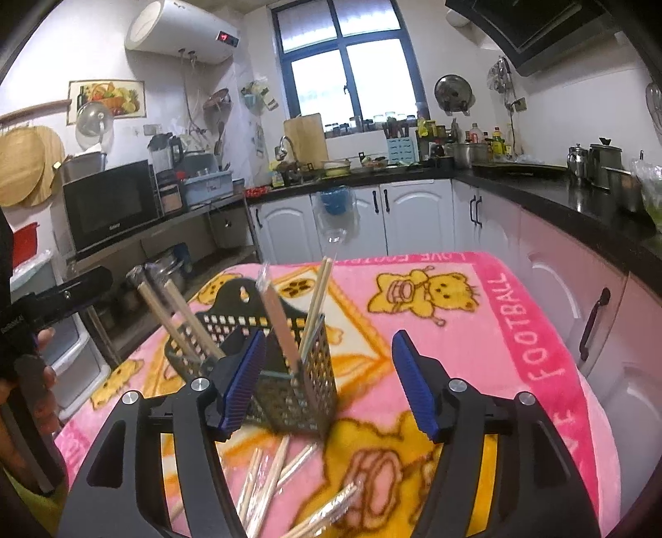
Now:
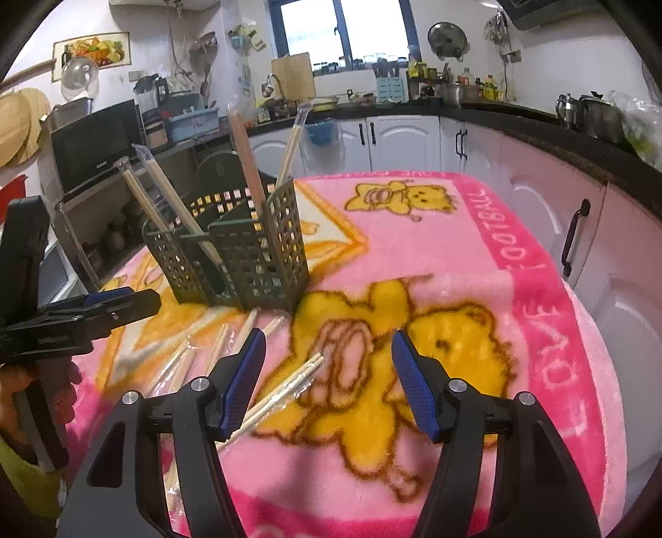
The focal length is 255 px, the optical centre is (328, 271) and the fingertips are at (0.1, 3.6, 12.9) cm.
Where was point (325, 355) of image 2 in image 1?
[358, 484]
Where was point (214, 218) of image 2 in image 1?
[239, 341]
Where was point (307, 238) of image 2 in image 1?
[332, 349]
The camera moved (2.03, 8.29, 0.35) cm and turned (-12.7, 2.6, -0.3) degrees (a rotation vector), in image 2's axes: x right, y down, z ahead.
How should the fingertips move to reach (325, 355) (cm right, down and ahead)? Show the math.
In image 1: (358, 484)
Lens distortion: too large to triangulate
Depth by eye: about 21.0 cm
Right of the camera: about -0.3 cm
Down from the camera: about 7.2 cm
Offset = (right, down, depth) - fingertips = (-0.3, 7.2, 21.0) - (0.1, 3.6, 12.9) = (-0.4, 3.6, 8.1) cm
Would closing now pinch that exact spot? no
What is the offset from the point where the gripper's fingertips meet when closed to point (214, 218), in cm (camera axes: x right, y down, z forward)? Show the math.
In image 1: (239, 341)
Lens distortion: too large to triangulate
Depth by eye: about 28.0 cm
Right of the camera: about -13.8 cm
Down from the camera: about -6.4 cm
Offset = (right, down, depth) - fingertips = (-13.8, -6.4, 28.0) - (0.1, 3.6, 12.9) = (-13.9, -10.0, 15.1) cm
Would closing now pinch that exact spot? no
